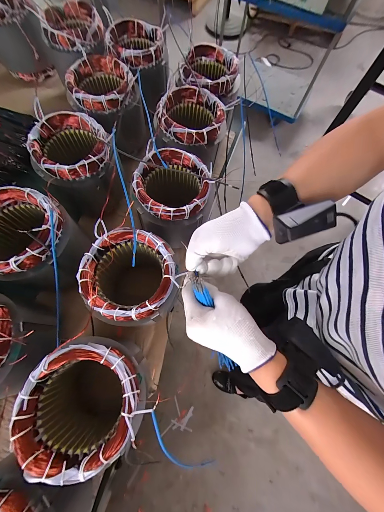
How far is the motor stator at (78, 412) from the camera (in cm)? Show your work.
Edges: (79, 338), (79, 483)
Real size ≈ 21.9 cm
Size in the image = 483 − 338 = 145 px
Focal length ≈ 210 px
Depth = focal length × real size / size in the image = 210 × 21.9 / 145 = 31.7 cm
